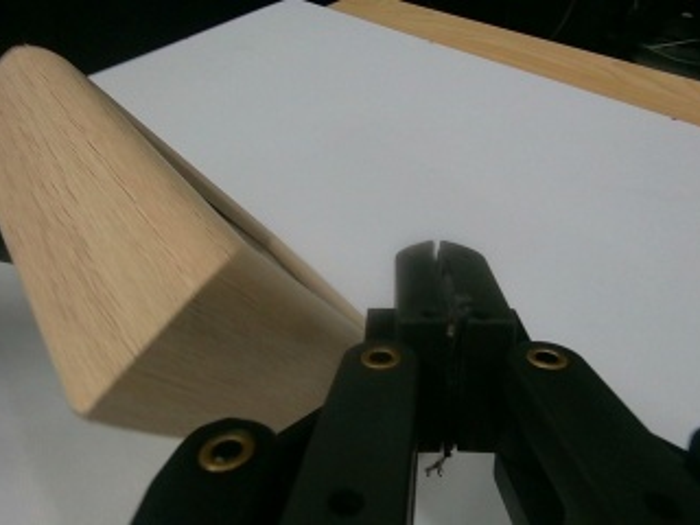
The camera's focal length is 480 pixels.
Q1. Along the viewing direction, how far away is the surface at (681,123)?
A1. 26.8 centimetres

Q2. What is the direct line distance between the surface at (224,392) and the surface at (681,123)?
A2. 31.2 centimetres

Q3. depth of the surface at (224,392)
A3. 6.7 centimetres

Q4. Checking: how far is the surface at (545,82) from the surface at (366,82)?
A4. 13.0 centimetres

